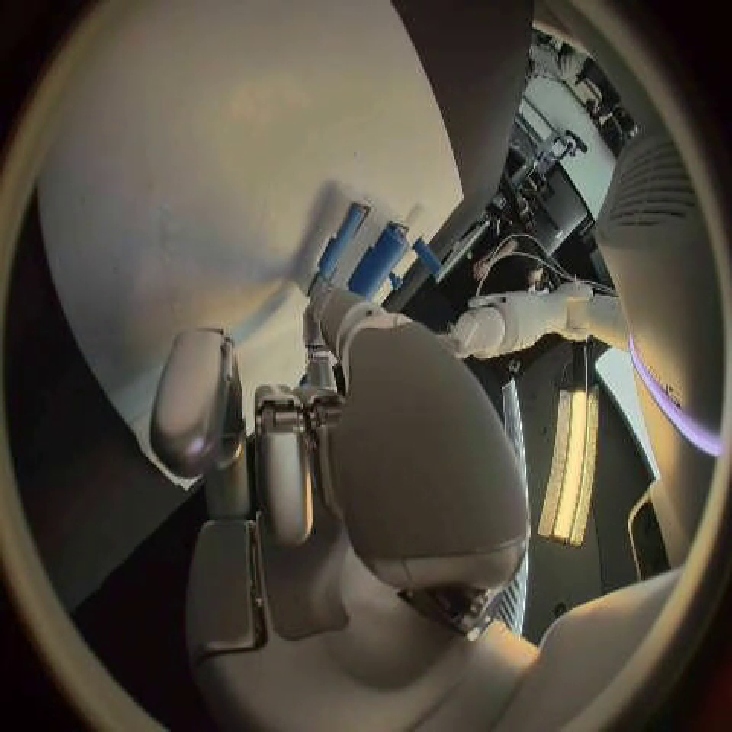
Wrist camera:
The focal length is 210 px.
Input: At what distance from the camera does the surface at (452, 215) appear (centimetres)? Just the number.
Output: 30.1
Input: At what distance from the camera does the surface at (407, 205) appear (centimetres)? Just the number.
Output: 15.7
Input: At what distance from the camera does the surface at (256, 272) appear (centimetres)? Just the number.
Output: 9.1
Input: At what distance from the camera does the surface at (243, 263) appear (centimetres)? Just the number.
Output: 8.0
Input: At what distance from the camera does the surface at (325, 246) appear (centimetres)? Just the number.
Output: 10.8
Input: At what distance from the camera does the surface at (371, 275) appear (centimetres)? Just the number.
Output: 13.7
